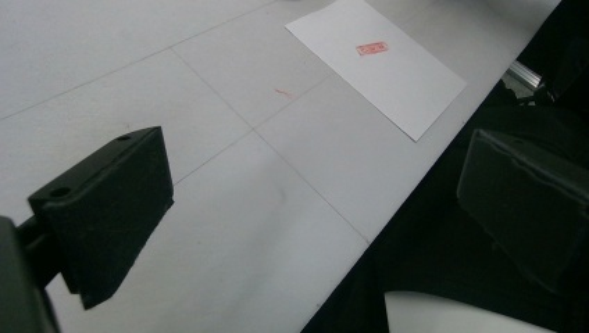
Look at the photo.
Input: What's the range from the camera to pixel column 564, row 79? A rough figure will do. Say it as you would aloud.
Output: seventy-five centimetres
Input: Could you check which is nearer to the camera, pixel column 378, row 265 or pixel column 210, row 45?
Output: pixel column 378, row 265
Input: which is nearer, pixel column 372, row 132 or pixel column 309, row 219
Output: pixel column 309, row 219
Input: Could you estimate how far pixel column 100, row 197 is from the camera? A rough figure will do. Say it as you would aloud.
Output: six centimetres
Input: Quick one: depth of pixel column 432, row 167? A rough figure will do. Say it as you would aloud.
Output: twenty-four centimetres
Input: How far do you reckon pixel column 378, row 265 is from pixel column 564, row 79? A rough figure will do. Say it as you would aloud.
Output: eighty-seven centimetres
